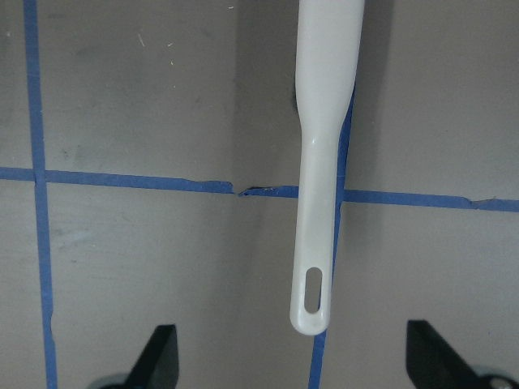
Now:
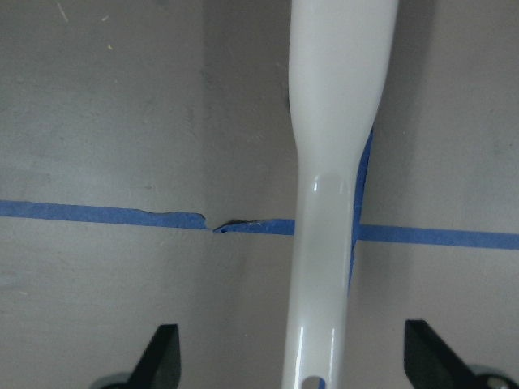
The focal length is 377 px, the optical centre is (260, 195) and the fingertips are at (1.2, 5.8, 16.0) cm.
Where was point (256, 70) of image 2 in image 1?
[271, 79]
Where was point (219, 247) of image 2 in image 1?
[242, 207]
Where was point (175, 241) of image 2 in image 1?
[210, 203]
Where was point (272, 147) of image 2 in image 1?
[281, 132]
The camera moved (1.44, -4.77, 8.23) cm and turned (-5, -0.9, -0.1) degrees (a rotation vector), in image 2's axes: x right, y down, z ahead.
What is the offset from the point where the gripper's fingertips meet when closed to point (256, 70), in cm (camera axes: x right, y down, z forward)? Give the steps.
Match in image 1: (271, 79)
Lens distortion: small
Without the rotation = (271, 79) rotated by (5, 0.9, 0.1) degrees = (278, 42)
Parallax in y = 42 - 70 = -28 px
Pixels from centre = 42 - 195 = -153 px
Depth = (focal length * move down - pixels from centre * move ahead) / parallax = (377 * (-4.77) - (-153) * 8.23) / (-28) = (-1798.29 - (-1259.19)) / (-28) = -539.1 / (-28) = 19.3 cm
Right of the camera = (x - centre x) * depth / focal length = (256 - 260) * 19.3 / 377 = -0.2 cm
Down from the camera = (y - centre y) * depth / focal length = (70 - 195) * 19.3 / 377 = -6.4 cm
From the fingertips = (right, down, depth) - fingertips = (-0.2, -6.4, 19.3) - (1.2, 5.8, 16.0) = (-1.4, -12.2, 3.3) cm
Would closing now pinch that exact spot? no
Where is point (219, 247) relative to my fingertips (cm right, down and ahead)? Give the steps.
Match in image 1: (242, 207)
Lens distortion: small
Without the rotation = (242, 207) rotated by (5, 0.9, 0.1) degrees = (248, 174)
Parallax in y = 174 - 247 = -73 px
Pixels from centre = 174 - 195 = -21 px
Depth = (focal length * move down - pixels from centre * move ahead) / parallax = (377 * (-4.77) - (-21) * 8.23) / (-73) = (-1798.29 - (-172.83)) / (-73) = -1625.46 / (-73) = 22.3 cm
Right of the camera = (x - centre x) * depth / focal length = (219 - 260) * 22.3 / 377 = -2.4 cm
Down from the camera = (y - centre y) * depth / focal length = (247 - 195) * 22.3 / 377 = 3.1 cm
From the fingertips = (right, down, depth) - fingertips = (-2.4, 3.1, 22.3) - (1.2, 5.8, 16.0) = (-3.6, -2.7, 6.3) cm
Would closing now pinch that exact spot? no
